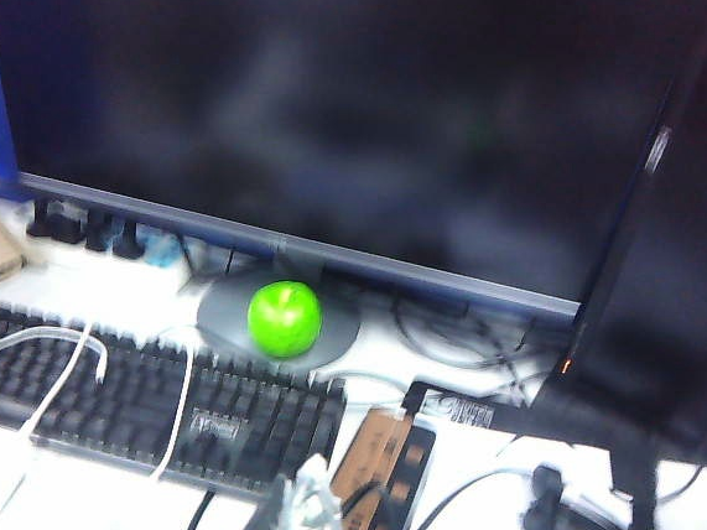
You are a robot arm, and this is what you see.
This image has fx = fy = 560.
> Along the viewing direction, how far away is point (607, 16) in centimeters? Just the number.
42
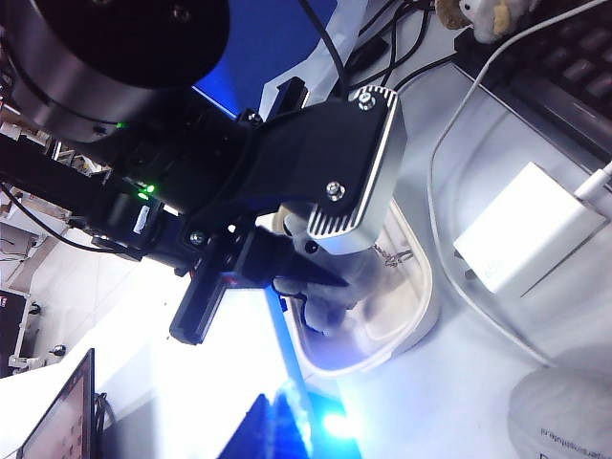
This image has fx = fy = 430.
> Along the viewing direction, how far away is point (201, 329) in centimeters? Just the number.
21
